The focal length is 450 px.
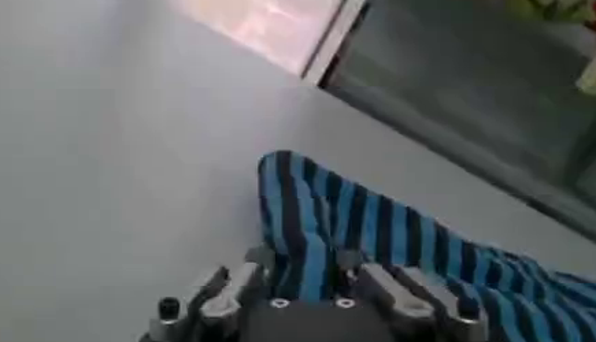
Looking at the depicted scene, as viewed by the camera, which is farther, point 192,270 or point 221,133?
point 221,133

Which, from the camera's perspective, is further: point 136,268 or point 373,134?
point 373,134

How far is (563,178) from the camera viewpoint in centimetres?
153.2

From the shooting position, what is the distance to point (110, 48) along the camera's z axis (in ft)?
1.122

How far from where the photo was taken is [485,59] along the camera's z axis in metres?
1.439

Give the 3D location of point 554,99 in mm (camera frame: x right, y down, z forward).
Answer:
(826, -234, 1484)

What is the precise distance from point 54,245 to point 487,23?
148.2 cm

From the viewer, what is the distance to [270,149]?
0.341 m

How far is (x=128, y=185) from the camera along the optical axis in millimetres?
216

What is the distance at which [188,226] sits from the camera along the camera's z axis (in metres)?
0.215

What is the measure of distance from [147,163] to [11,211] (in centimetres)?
8.1

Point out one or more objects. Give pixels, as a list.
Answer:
- striped shirt (495,294)

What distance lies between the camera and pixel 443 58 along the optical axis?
56.94 inches

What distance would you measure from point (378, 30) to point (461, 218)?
110.0 cm

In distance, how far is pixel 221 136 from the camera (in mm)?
316

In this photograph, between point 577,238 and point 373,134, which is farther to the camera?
point 577,238

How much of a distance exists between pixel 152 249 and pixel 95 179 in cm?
4.7

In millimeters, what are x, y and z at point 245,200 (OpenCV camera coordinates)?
(-31, 17, 263)
